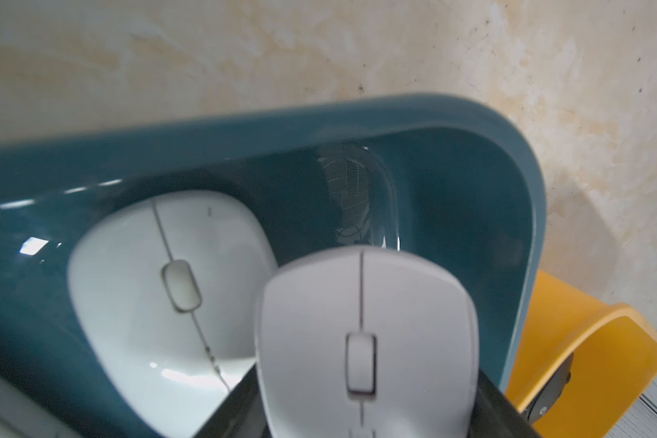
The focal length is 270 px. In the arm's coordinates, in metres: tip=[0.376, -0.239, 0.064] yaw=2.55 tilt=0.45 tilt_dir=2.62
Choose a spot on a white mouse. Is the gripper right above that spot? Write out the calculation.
White mouse: at (170, 269)
Spot straight below the gripper: (316, 283)
Offset right in the image ≈ -0.052 m
Offset up in the image ≈ 0.034 m
Image right, in the arm's axes = (cos(yaw), sin(yaw)) = (cos(2.55), sin(2.55)) = (-0.830, 0.558)
Image up, in the arm's axes = (-sin(yaw), cos(yaw)) = (-0.558, -0.830)
Move = offset right × image right + offset up × image up = -0.052 × (-0.830, 0.558) + 0.034 × (-0.558, -0.830) = (0.024, -0.057) m
Goal = tip + move = (0.376, -0.239) + (0.024, -0.057) = (0.400, -0.296) m
Length of the move = √(0.024² + (-0.057)²) = 0.062 m
Lined up (within 0.02 m)? 0.062 ≥ 0.02, so no
